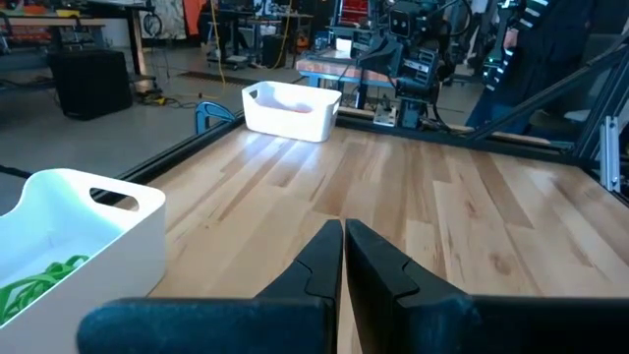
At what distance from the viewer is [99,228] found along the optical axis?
1.049 ft

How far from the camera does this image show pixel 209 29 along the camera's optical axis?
540.5cm

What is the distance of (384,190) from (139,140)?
279.1 centimetres

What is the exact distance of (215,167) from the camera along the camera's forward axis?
0.515 metres

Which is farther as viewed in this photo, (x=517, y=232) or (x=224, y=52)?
(x=224, y=52)

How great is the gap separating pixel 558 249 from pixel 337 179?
1.022ft

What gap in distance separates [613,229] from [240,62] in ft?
19.069

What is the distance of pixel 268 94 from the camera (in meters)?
0.765

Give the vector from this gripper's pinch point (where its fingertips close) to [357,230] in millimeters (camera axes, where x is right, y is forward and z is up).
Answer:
(2, -15, 4)

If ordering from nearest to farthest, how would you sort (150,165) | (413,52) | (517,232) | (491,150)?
(517,232), (150,165), (413,52), (491,150)

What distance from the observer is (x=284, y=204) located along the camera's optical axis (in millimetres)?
438

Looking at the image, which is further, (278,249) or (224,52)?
(224,52)

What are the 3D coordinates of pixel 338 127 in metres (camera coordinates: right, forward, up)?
(0.052, 0.754, 0.124)

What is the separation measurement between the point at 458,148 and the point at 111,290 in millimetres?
676

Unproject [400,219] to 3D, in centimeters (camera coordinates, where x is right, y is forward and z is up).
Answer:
(11.3, 42.8, -5.4)

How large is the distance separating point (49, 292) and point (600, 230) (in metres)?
0.620

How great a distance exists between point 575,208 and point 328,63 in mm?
1489

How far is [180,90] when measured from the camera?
4175 mm

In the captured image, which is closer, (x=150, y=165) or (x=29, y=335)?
(x=29, y=335)

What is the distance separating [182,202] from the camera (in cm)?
42.0

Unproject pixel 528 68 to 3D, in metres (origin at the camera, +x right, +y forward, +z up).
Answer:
(1.241, 1.846, 0.653)

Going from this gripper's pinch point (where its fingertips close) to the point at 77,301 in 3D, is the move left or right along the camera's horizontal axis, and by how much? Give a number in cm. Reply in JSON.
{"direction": "left", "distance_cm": 17.0}

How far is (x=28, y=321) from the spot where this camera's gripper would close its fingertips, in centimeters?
20.1

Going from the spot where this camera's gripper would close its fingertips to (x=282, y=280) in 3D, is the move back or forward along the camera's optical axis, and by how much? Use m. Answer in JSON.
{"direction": "back", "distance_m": 0.045}

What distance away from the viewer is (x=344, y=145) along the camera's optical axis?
0.659 metres

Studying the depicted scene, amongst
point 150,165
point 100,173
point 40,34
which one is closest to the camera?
point 150,165

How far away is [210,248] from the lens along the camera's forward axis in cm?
34.5
